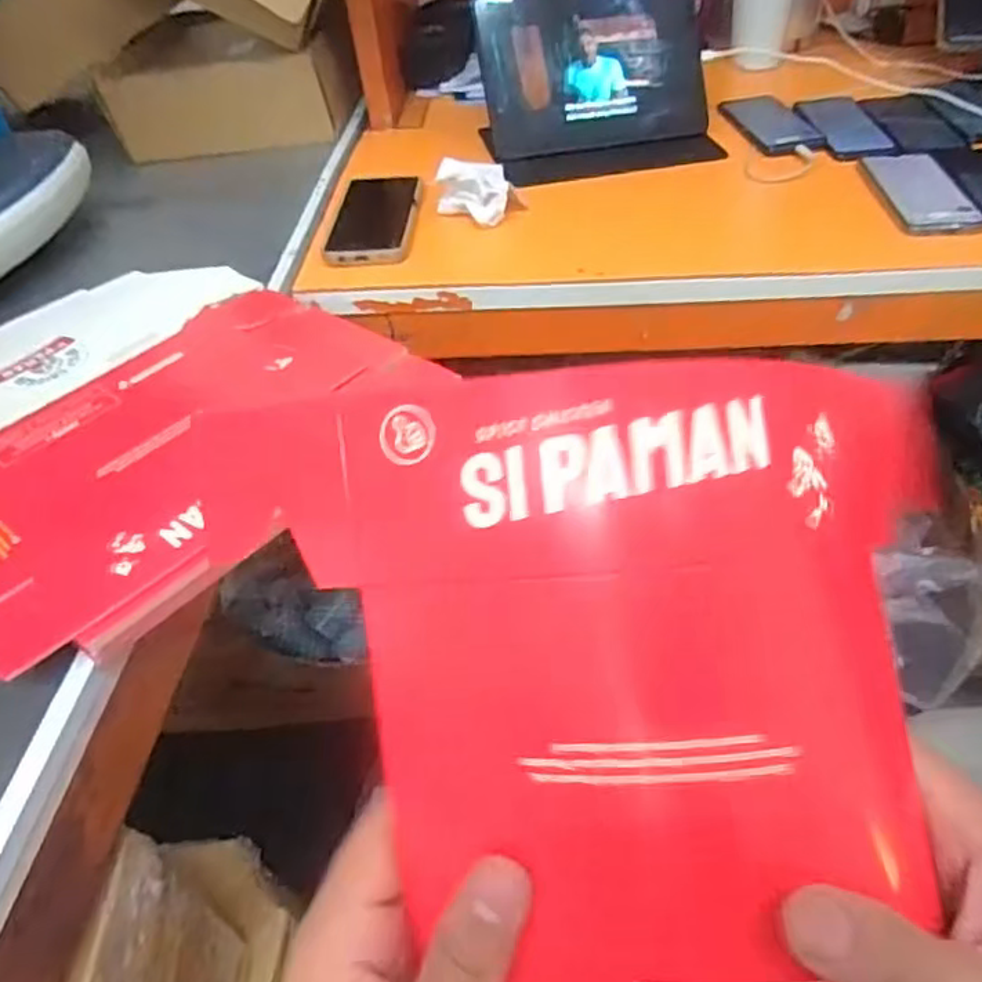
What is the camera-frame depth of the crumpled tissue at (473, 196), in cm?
77.1
